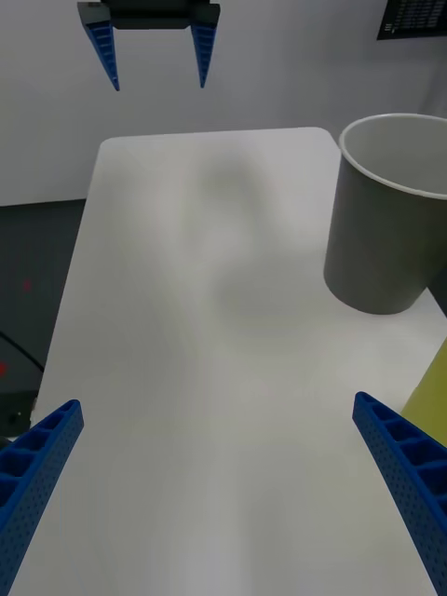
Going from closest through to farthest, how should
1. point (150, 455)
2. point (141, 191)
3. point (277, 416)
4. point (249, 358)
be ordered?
point (150, 455), point (277, 416), point (249, 358), point (141, 191)

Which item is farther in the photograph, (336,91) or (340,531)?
(336,91)

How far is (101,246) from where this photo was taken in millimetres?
666

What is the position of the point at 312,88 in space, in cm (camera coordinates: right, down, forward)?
(43.4, -98.9, 169.1)

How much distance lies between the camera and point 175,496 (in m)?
0.40

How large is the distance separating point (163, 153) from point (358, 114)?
1.36 metres

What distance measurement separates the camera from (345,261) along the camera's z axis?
529 mm

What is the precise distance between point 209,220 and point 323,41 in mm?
1334

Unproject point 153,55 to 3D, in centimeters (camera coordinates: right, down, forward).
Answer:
(-27.6, -102.4, 150.8)

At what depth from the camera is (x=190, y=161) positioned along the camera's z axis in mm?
878

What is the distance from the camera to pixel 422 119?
0.51m

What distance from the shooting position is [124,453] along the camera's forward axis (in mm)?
426

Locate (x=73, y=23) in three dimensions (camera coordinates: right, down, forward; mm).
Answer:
(-565, -1072, 1397)

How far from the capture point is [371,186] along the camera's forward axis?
0.41 m

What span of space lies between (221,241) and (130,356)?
284 mm

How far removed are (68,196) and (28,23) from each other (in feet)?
2.55

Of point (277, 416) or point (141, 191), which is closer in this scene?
point (277, 416)

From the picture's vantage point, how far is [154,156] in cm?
88.8

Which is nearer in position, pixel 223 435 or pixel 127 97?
pixel 223 435

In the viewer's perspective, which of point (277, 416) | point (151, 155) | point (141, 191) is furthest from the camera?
point (151, 155)

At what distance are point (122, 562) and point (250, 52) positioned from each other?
70.24 inches

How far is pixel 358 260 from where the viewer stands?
19.84 inches

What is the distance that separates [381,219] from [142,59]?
150.4 centimetres
